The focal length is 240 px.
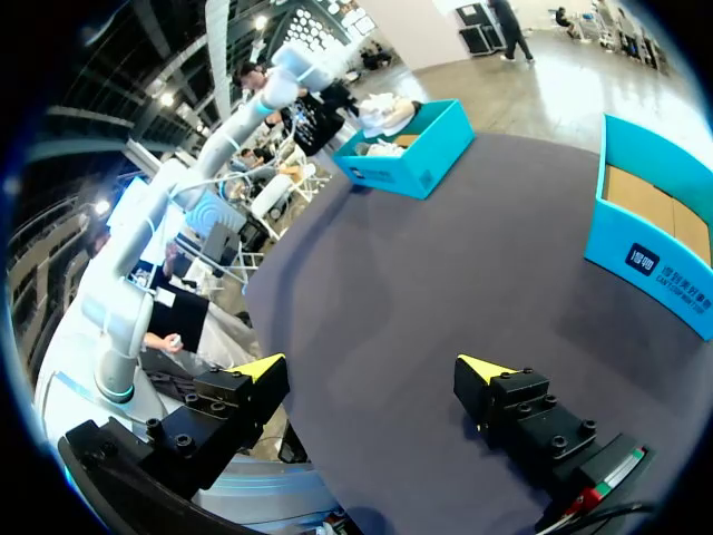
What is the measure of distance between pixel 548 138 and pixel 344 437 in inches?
92.43

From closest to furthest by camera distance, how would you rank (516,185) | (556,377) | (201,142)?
(556,377), (516,185), (201,142)

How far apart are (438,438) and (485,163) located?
2.057 feet

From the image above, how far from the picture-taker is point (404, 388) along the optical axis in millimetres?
373

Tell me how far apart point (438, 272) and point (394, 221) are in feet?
0.702

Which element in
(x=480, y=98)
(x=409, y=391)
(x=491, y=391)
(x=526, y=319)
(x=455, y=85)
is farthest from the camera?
(x=455, y=85)

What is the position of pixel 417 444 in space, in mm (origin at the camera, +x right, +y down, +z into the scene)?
(74, 279, 306)

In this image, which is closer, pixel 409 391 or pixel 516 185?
pixel 409 391

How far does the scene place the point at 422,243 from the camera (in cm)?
51.3

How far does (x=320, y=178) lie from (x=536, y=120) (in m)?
2.723

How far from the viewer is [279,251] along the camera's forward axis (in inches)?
36.59

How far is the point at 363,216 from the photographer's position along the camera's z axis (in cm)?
69.1

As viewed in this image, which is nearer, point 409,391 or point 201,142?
point 409,391

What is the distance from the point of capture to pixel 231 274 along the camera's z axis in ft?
8.230

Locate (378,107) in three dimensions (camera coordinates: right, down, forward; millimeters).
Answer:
(17, -458, 528)

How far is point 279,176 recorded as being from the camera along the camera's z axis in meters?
1.726

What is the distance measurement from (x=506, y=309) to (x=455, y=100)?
1.868 ft

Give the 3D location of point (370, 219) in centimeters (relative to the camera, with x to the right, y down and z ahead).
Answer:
(-0.5, -16.0, 66.7)

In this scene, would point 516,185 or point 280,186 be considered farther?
point 280,186

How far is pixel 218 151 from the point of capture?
1.732 ft

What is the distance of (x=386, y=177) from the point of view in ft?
2.007

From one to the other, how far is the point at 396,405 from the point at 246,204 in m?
3.436

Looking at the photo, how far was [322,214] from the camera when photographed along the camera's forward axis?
855 mm
